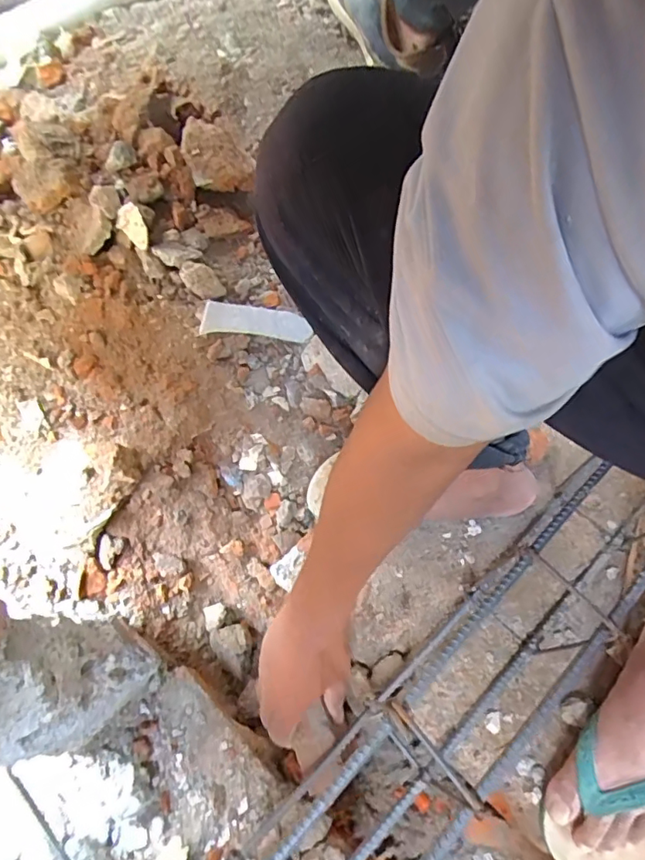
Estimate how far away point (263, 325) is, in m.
0.674
